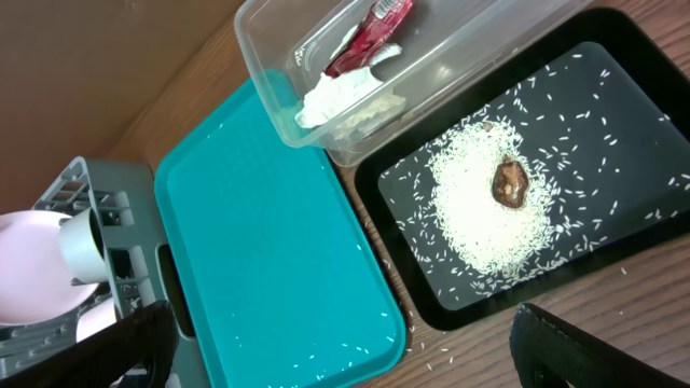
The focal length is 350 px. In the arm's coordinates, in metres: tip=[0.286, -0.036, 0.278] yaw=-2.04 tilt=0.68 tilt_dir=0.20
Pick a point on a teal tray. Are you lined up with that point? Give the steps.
Teal tray: pixel (295, 313)
Spot straight below the gripper: (472, 250)
Gap right in the picture ≈ -0.210 m
Gap up in the picture ≈ -0.085 m
Picture right, in the arm's axes = (cos(yaw), sin(yaw)) = (cos(-2.04), sin(-2.04)) = (-0.452, -0.892)
Picture up, in the arm's axes = (-sin(yaw), cos(yaw)) = (0.892, -0.452)
Move = gap right * picture right + gap up * picture up = -0.210 * (-0.452, -0.892) + (-0.085) * (0.892, -0.452) = (0.019, 0.226) m
Target = tip + move = (0.286, -0.036) + (0.019, 0.226) = (0.305, 0.190) m
Length of the move = sqrt(0.019^2 + 0.226^2) = 0.227 m
Lined up (within 0.02 m)? 0.227 >= 0.02, so no
